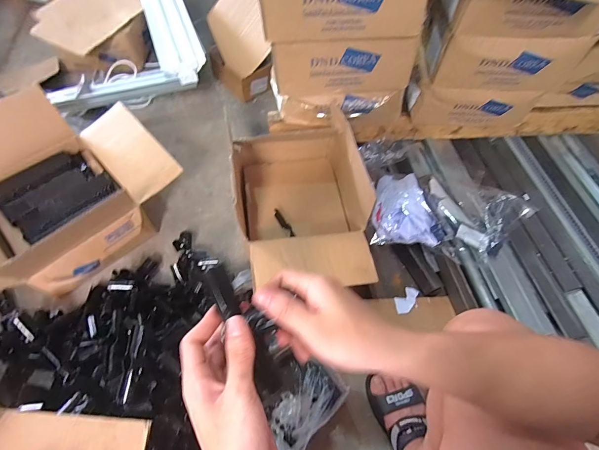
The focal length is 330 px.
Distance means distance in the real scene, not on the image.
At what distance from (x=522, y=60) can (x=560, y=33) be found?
7.1cm

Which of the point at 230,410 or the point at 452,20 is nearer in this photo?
the point at 230,410

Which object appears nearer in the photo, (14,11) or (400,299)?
(400,299)

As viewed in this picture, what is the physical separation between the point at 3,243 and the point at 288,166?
2.347 ft

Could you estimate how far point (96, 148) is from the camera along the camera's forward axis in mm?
833

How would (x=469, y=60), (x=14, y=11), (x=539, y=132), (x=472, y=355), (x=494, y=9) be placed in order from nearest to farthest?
(x=472, y=355) → (x=494, y=9) → (x=469, y=60) → (x=539, y=132) → (x=14, y=11)

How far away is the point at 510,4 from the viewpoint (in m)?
0.615

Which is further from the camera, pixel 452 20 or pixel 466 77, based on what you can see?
pixel 466 77

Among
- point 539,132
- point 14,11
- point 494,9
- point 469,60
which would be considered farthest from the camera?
point 14,11

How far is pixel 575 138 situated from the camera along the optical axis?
1016mm

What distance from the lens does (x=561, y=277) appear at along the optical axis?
82.0 cm

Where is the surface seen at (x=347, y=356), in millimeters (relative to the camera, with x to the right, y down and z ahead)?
(41, 110, 275)

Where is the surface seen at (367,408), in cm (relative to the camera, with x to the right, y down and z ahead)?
(14.5, 38.9, 69.5)

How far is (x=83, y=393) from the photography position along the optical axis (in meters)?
0.624

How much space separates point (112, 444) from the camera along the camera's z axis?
1.776 feet

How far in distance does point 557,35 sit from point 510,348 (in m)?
0.699

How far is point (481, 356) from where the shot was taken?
0.955 feet

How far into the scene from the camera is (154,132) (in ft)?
3.478

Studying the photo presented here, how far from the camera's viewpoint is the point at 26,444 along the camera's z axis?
53.3cm

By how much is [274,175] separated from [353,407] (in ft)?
2.024

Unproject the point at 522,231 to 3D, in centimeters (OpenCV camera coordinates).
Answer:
(59.0, 1.8, 86.6)

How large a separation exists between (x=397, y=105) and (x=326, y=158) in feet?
0.791

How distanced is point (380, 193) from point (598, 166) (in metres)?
0.681
